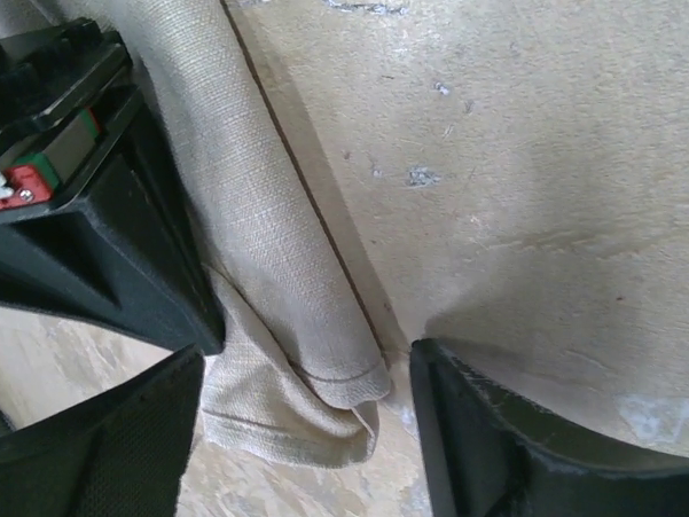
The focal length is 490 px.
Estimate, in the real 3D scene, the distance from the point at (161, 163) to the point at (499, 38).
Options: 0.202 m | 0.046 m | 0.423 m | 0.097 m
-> 0.097 m
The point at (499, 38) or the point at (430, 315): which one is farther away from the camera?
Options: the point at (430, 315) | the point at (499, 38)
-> the point at (430, 315)
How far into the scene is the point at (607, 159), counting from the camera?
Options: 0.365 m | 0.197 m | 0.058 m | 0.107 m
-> 0.107 m
